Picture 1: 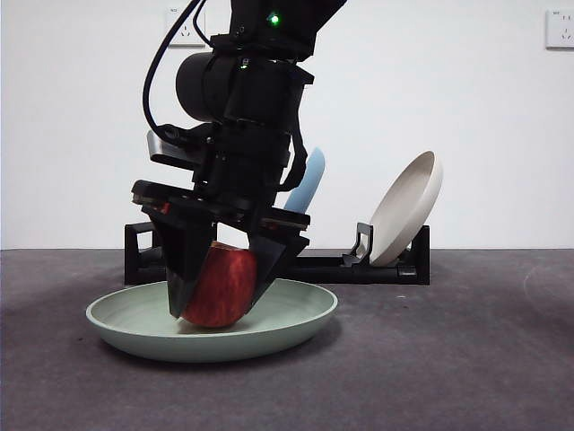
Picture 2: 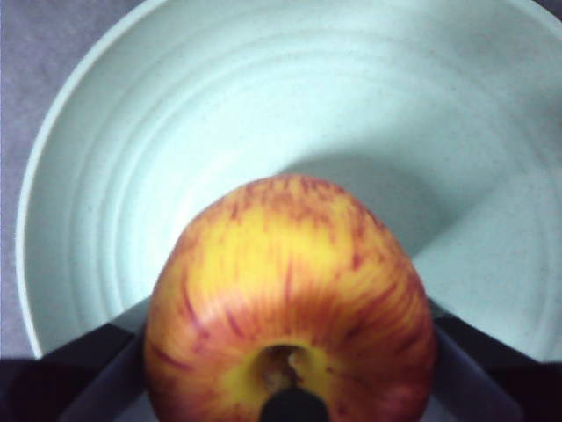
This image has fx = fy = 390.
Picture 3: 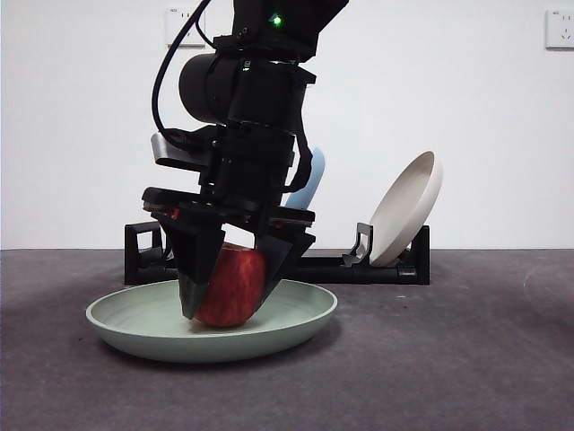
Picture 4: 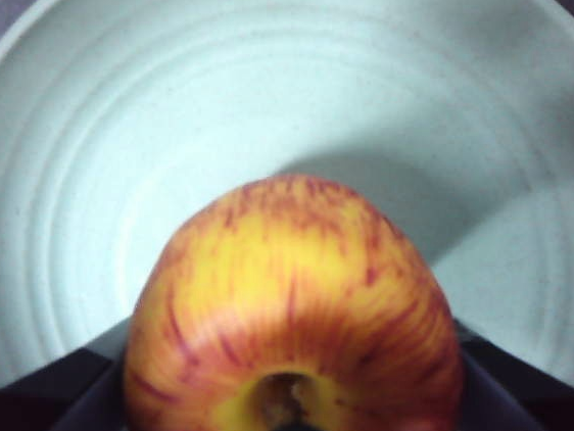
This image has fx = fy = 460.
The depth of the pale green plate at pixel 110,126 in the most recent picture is 13 centimeters.
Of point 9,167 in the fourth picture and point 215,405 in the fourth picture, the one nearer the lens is point 215,405 in the fourth picture.
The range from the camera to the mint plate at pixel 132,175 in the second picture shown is 13 centimeters.
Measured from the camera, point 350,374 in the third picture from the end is 8 centimeters away.
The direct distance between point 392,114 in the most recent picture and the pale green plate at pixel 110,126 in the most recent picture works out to 8 centimeters.
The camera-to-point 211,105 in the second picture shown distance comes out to 13 centimeters.
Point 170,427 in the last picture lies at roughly 8 centimeters from the camera.
